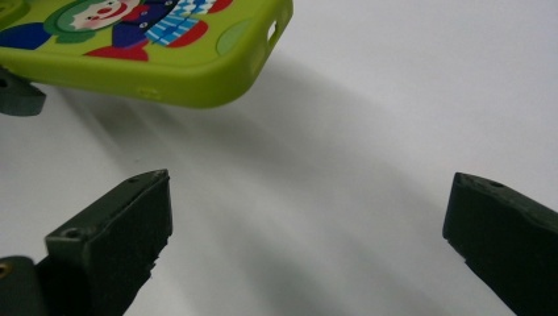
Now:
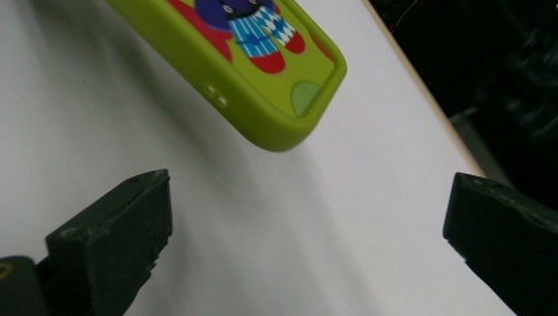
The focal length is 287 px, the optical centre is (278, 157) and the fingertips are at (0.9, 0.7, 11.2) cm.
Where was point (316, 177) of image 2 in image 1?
[376, 119]
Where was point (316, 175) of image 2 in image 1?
[375, 118]
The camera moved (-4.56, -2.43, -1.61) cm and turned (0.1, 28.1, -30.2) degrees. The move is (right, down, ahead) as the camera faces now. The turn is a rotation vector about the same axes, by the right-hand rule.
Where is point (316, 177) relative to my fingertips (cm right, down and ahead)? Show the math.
In image 1: (376, 119)
Lens distortion: small
With the camera's turn undone = (376, 119) rotated by (-0.1, -28.1, 30.2) degrees = (243, 137)
Shift in x = 243 - 316 = -73 px
Pixels from centre = 243 - 278 = -35 px
Depth = (focal length × move right - pixels from centre × move ahead) / shift = (287 × (-4.56) - (-35) × (-1.61)) / (-73) = (-1308.72 - 56.35) / (-73) = -1365.07 / (-73) = 18.7 cm
Right of the camera = (x - centre x) × depth / focal length = (316 - 278) × 18.7 / 287 = 2.5 cm
Down from the camera = (y - centre y) × depth / focal length = (177 - 157) × 18.7 / 287 = 1.3 cm
Offset = (right, down, depth) - fingertips = (2.5, 1.3, 18.7) - (0.9, 0.7, 11.2) = (1.6, 0.6, 7.5) cm
Between the fingers? no
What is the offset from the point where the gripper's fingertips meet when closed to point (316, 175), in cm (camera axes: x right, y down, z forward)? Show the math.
In image 1: (375, 118)
Lens distortion: small
With the camera's turn undone = (375, 118) rotated by (-0.1, -28.1, 30.2) degrees = (243, 136)
Shift in x = 243 - 316 = -73 px
Pixels from centre = 243 - 278 = -35 px
Depth = (focal length × move right - pixels from centre × move ahead) / shift = (287 × (-4.56) - (-35) × (-1.61)) / (-73) = (-1308.72 - 56.35) / (-73) = -1365.07 / (-73) = 18.7 cm
Right of the camera = (x - centre x) × depth / focal length = (316 - 278) × 18.7 / 287 = 2.5 cm
Down from the camera = (y - centre y) × depth / focal length = (175 - 157) × 18.7 / 287 = 1.2 cm
Offset = (right, down, depth) - fingertips = (2.5, 1.2, 18.7) - (0.9, 0.7, 11.2) = (1.6, 0.5, 7.5) cm
Between the fingers? no
